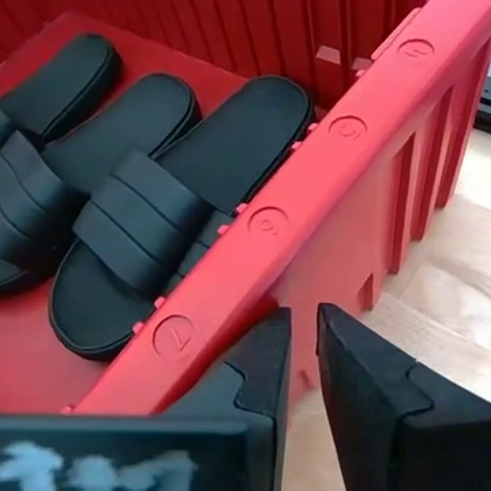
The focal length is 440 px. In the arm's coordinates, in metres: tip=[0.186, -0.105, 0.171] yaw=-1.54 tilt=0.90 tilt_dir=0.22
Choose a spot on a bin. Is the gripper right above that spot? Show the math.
Bin: pixel (397, 87)
Going straight down, the gripper lands at: (349, 425)
Gap right in the image ≈ 0.031 m
Gap up in the image ≈ 0.056 m
Image right, in the arm's axes = (cos(yaw), sin(yaw)) = (cos(-1.54), sin(-1.54)) = (0.031, -1.000)
Image up, in the arm's axes = (-sin(yaw), cos(yaw)) = (1.000, 0.031)
Move = gap right · image right + gap up · image up = 0.031 · (0.031, -1.000) + 0.056 · (1.000, 0.031) = (0.057, -0.029) m
Target = tip + move = (0.186, -0.105) + (0.057, -0.029) = (0.243, -0.134) m
Length of the move = √(0.057² + (-0.029)²) = 0.064 m
Lined up (within 0.02 m)? 0.064 ≥ 0.02, so no
